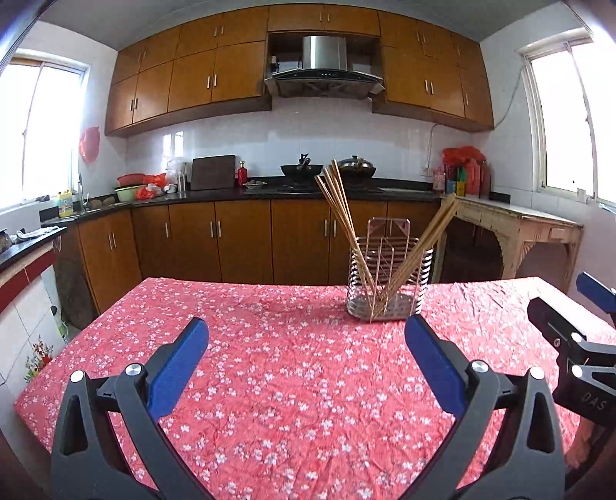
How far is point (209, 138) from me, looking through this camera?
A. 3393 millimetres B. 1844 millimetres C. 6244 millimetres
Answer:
B
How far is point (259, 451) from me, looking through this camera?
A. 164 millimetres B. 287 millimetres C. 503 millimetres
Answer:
A
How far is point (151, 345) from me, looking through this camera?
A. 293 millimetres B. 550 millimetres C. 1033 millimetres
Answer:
A
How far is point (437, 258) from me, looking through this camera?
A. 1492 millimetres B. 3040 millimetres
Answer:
A
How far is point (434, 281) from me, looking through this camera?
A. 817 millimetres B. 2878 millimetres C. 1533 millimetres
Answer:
C
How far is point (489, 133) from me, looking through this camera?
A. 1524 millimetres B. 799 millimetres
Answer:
A
